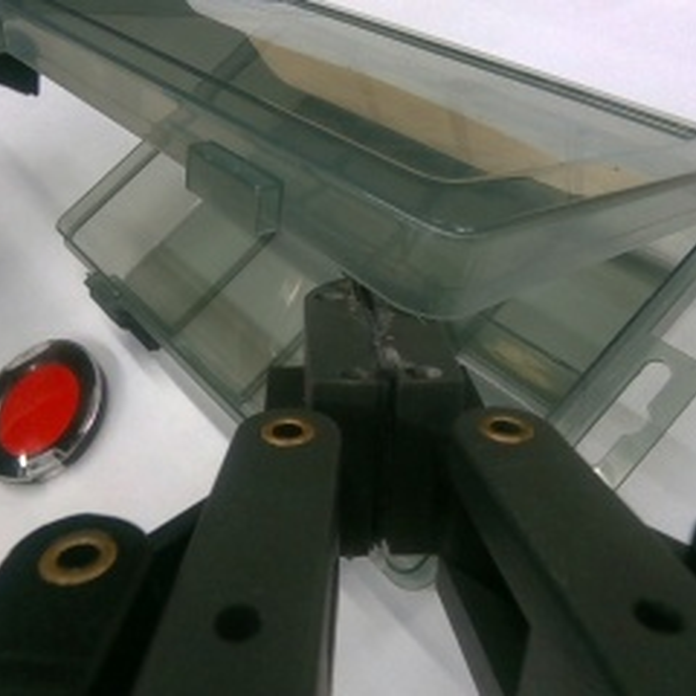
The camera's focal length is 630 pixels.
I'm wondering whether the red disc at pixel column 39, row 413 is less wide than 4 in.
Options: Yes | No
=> Yes
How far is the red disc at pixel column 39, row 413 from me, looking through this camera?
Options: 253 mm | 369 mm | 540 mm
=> 253 mm
